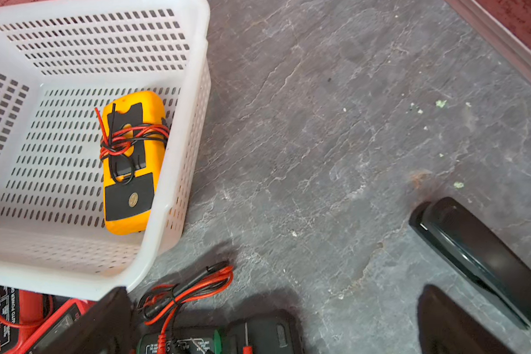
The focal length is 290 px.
Relative to the end effector, the black stapler at (486, 262) falls on the right.
In the gripper's forward direction, the gap from the tips to the black stapler at (486, 262) measures 0.09 metres.
